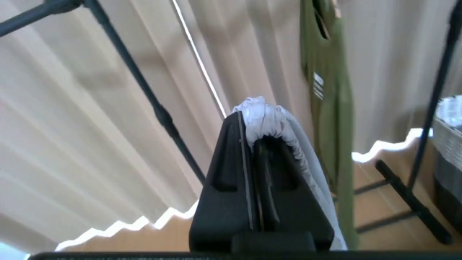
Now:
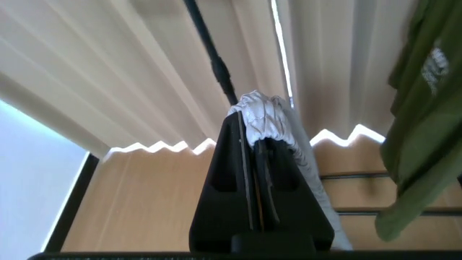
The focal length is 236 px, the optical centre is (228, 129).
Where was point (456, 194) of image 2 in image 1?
[396, 198]
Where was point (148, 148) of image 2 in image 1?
[104, 232]
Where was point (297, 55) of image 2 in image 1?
[231, 105]
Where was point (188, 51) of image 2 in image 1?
[135, 117]
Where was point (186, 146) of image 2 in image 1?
[147, 221]
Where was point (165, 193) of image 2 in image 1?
out of view
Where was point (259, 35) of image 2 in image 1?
[196, 93]
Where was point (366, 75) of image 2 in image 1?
[292, 113]
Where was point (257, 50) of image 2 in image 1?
[197, 107]
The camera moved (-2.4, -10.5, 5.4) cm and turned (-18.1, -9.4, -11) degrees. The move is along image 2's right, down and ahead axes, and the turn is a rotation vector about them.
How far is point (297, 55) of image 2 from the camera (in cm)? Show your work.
In image 1: (231, 105)
Lens distortion: small
With the camera's turn undone = (231, 105) rotated by (18.1, 9.4, 11) degrees = (285, 29)
Shift in y = 29 - 55 = -26 px
Pixels from centre = 29 - 129 = -100 px
Depth = (focal length · move down - pixels from centre · move ahead) / shift = (236 · (-10.5) - (-100) · 5.4) / (-26) = (-2478 - (-540)) / (-26) = -1938 / (-26) = 74.5 cm
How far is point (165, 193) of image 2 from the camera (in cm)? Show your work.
In image 1: out of view, so can't triangulate
Depth ≈ 136.6 cm
